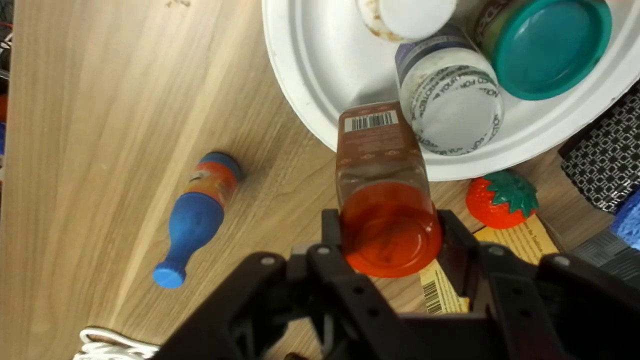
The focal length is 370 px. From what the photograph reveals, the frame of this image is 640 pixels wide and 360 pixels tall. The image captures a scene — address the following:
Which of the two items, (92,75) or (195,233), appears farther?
(92,75)

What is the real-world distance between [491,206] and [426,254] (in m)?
0.121

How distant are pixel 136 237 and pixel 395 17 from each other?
1.028 ft

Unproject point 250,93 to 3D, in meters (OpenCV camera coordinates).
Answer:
(-0.049, -0.061, 0.252)

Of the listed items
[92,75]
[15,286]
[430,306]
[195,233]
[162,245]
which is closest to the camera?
[195,233]

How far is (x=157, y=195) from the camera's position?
0.313 m

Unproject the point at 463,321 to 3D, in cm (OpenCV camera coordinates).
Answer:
(3.6, 3.6, 9.4)

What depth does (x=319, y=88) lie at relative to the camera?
23.3 centimetres

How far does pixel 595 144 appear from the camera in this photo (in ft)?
0.763

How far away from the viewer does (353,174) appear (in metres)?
0.175

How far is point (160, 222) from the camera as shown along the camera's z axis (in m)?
0.333

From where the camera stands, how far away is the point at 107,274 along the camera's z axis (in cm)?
38.3

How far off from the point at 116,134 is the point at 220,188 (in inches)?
3.86

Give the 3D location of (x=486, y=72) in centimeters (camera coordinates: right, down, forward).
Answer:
(6.9, -4.6, 15.5)

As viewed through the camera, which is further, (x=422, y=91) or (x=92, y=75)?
(x=92, y=75)

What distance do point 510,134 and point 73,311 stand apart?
49.2 cm

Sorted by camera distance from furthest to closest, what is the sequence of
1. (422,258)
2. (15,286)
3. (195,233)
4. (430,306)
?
1. (15,286)
2. (430,306)
3. (195,233)
4. (422,258)

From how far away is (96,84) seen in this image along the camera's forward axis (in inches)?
10.06

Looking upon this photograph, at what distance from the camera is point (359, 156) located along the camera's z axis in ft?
0.593

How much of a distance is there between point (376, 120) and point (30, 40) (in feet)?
0.761

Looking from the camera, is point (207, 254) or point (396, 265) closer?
point (396, 265)

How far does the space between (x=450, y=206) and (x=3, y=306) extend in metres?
0.515

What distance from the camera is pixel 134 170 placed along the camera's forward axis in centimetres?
29.9
